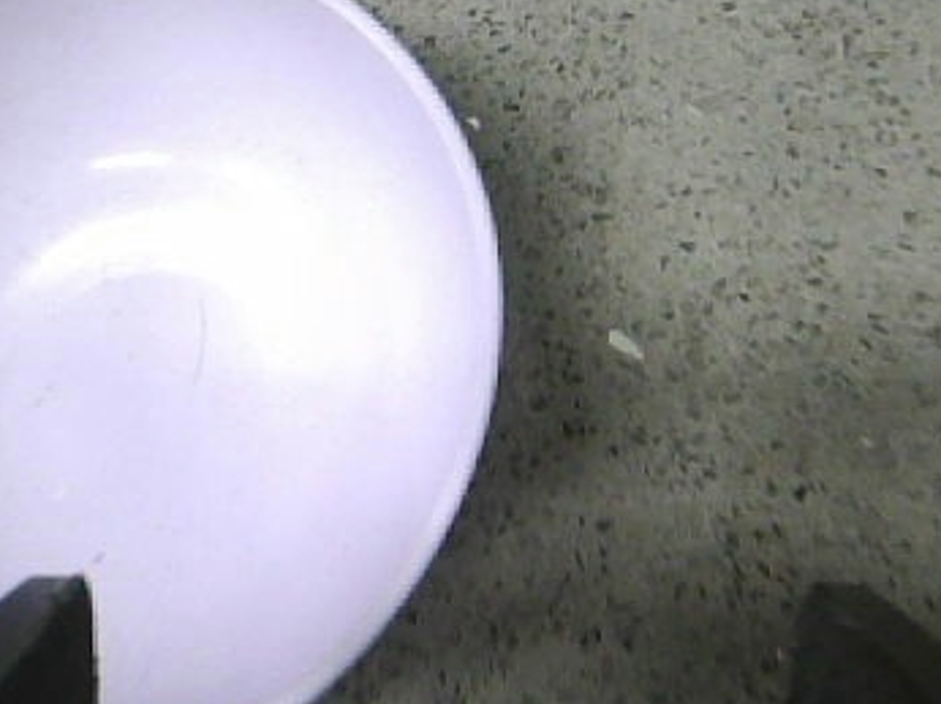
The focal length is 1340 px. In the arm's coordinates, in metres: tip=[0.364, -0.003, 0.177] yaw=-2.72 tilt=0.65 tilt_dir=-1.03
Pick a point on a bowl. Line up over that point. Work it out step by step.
Bowl: at (50, 316)
Going straight down, the gripper lands at: (492, 698)
Gap right in the picture ≈ -0.080 m
Gap up in the picture ≈ 0.066 m
Picture right, in the arm's axes = (cos(yaw), sin(yaw)) = (cos(-2.72), sin(-2.72)) = (-0.912, -0.409)
Picture up, in the arm's axes = (-sin(yaw), cos(yaw)) = (0.409, -0.912)
Move = gap right × picture right + gap up × picture up = -0.080 × (-0.912, -0.409) + 0.066 × (0.409, -0.912) = (0.100, -0.027) m
Target = tip + move = (0.364, -0.003) + (0.100, -0.027) = (0.464, -0.030) m
Distance to move = √(0.100² + (-0.027)²) = 0.104 m
Lined up before the move (within 0.02 m)? 0.104 ≥ 0.02, so no
